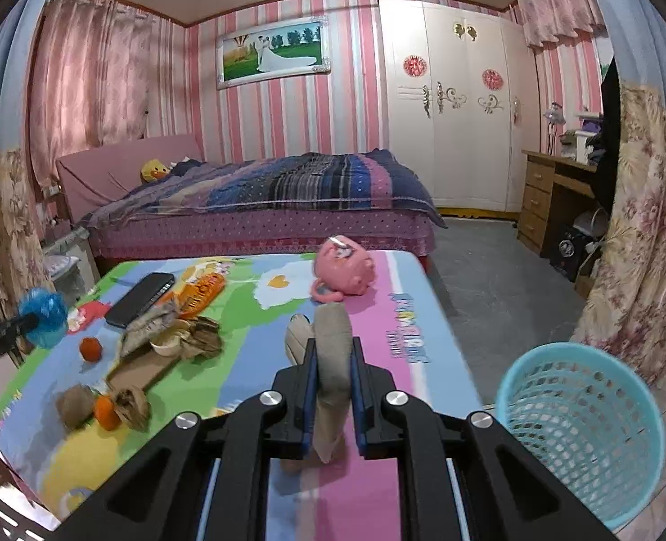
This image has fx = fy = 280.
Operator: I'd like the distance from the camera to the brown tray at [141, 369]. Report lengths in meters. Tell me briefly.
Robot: Along the camera's viewing axis, the brown tray at [141, 369] is 0.277 m out.
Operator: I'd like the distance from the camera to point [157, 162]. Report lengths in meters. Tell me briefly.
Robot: Along the camera's viewing axis, point [157, 162] is 2.066 m out.
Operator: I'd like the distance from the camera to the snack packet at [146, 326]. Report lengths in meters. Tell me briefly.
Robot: Along the camera's viewing axis, the snack packet at [146, 326] is 0.309 m out.
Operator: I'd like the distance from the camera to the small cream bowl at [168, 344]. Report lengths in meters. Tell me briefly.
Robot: Along the camera's viewing axis, the small cream bowl at [168, 344] is 0.307 m out.
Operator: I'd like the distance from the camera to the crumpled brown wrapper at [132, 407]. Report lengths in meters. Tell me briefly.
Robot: Along the camera's viewing axis, the crumpled brown wrapper at [132, 407] is 0.190 m out.
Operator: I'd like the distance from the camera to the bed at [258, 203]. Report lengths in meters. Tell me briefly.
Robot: Along the camera's viewing axis, the bed at [258, 203] is 1.146 m out.
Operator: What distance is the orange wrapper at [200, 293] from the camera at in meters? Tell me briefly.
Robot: The orange wrapper at [200, 293] appears at a camera distance of 0.421 m.
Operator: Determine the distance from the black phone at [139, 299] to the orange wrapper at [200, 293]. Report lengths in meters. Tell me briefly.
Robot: The black phone at [139, 299] and the orange wrapper at [200, 293] are 0.125 m apart.
